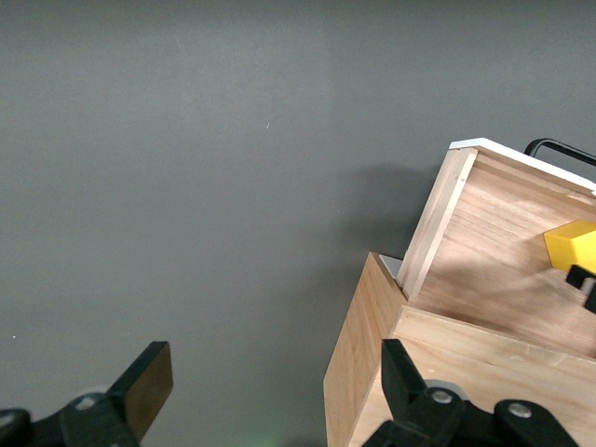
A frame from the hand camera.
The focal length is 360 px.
<question>How far back from the lens is pixel [145, 146]? (Unit: meters) Leave out the unit.</question>
<answer>0.554</answer>
<question>Straight-line distance, pixel [145, 146] to pixel [55, 91]? (Unit: meters) Leave out the unit.</question>
<answer>0.152</answer>
<question>How far back from the lens is pixel [195, 131]? (Unit: meters) Leave out the unit.</question>
<answer>0.547</answer>
<question>How far is pixel [564, 28] located from pixel [331, 399]? (Unit: meters) Leave out the unit.</question>
<answer>0.640</answer>
